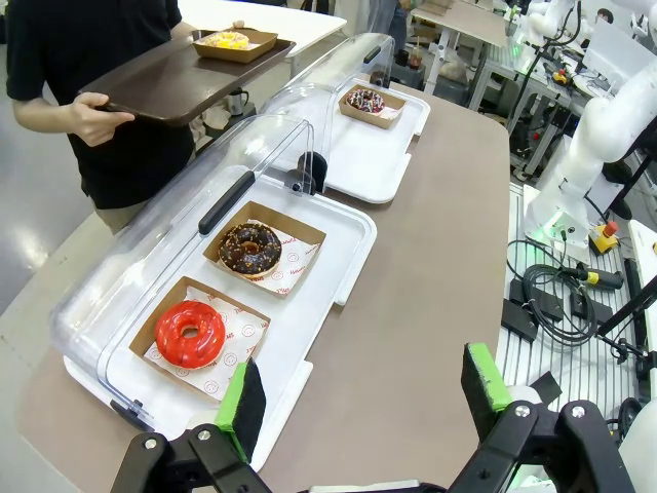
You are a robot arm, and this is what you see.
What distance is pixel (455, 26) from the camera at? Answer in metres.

1.897 metres

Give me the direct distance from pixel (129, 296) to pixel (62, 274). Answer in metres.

1.614 metres

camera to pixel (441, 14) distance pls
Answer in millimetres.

2031 millimetres

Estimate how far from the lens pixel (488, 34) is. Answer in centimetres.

195.3 centimetres

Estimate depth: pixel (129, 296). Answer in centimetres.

29.6 centimetres

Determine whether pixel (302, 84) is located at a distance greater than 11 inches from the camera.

Yes

